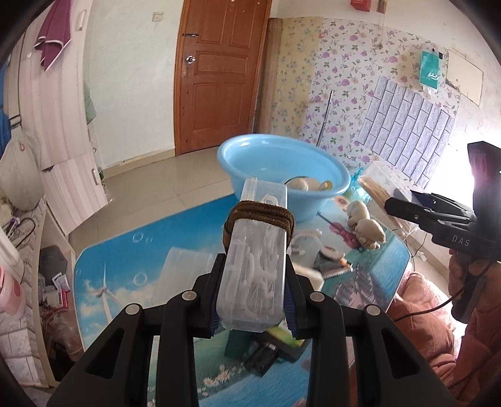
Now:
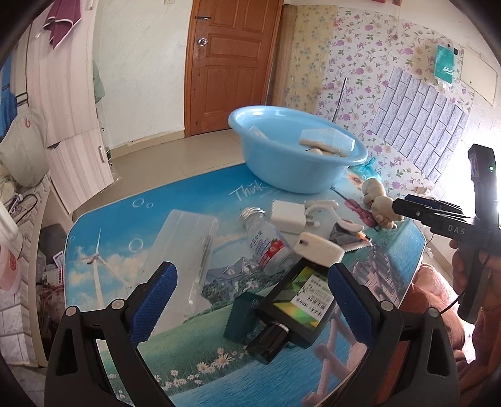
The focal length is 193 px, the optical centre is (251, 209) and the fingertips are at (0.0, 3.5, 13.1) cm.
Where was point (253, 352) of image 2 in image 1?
[249, 368]
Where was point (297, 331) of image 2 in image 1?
[284, 349]
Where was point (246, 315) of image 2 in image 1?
[242, 338]
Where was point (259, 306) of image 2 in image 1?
[252, 331]
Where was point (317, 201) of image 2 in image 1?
[302, 231]
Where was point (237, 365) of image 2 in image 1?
[237, 378]
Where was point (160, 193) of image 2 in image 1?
[158, 228]
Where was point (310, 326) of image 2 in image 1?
[295, 345]
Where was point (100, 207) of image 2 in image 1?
[103, 241]
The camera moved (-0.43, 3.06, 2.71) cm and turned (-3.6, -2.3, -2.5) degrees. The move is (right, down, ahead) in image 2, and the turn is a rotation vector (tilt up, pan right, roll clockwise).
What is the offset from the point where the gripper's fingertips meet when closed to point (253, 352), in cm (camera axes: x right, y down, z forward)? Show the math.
Match in image 1: (249, 368)
Lens distortion: too large to triangulate
Depth by eye ≈ 11.6 cm
Right of the camera ≈ 0.2 cm
Down from the camera ≈ 10.7 cm
From the fingertips = (right, down, depth) - fingertips = (0.2, 10.7, 11.6) - (0.0, 3.5, 13.1) = (0.2, 7.2, -1.5) cm
Would the fingertips close on that exact spot? no
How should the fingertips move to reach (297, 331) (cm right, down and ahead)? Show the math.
Match in image 1: (284, 349)
Lens distortion: too large to triangulate
Depth by eye ≈ 12.7 cm
Right of the camera ≈ 3.6 cm
Down from the camera ≈ 9.5 cm
From the fingertips = (right, down, depth) - fingertips = (3.6, 9.5, 12.7) - (0.0, 3.5, 13.1) = (3.6, 6.0, -0.4) cm
Would the fingertips close on that exact spot? no
